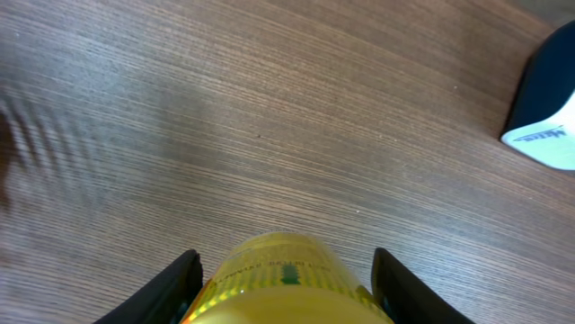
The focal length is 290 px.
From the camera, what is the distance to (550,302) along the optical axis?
0.286 m

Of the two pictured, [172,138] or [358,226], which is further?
[358,226]

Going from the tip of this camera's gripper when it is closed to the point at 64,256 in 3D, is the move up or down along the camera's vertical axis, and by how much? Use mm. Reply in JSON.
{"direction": "down", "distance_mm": 32}

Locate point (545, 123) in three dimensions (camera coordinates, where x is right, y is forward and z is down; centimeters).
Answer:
(20.6, 23.0, -3.1)

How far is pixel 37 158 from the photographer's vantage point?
201 mm

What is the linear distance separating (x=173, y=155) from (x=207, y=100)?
4.9 cm

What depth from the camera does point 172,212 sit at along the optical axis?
0.217 meters

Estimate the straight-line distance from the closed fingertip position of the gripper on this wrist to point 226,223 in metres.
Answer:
0.138

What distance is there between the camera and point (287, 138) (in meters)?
0.237

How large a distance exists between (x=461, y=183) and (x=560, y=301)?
6.44 inches

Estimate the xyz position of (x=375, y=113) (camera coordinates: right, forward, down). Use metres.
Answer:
(0.076, 0.253, -0.042)

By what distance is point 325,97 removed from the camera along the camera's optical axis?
24.5 cm

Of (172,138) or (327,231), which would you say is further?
(327,231)

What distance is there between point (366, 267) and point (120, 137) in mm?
200

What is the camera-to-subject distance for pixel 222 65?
0.228m

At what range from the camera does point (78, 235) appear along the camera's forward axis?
0.204 m

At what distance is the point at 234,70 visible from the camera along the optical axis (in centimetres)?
23.0

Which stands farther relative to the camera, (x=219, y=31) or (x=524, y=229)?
(x=524, y=229)

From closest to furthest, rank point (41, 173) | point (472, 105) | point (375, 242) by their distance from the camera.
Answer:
1. point (41, 173)
2. point (375, 242)
3. point (472, 105)

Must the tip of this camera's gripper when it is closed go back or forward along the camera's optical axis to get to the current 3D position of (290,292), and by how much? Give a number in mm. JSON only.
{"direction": "back", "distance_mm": 33}

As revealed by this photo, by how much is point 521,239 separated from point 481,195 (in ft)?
0.209

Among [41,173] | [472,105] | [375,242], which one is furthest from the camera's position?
[472,105]

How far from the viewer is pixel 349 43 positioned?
0.821ft

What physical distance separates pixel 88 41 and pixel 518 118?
354mm

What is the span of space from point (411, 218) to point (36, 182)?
0.958ft

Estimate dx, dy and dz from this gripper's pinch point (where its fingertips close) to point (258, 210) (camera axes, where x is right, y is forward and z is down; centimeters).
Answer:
(-2.2, 13.5, 0.4)

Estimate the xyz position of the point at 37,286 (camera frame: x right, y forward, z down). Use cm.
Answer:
(-17.2, 19.8, 8.5)
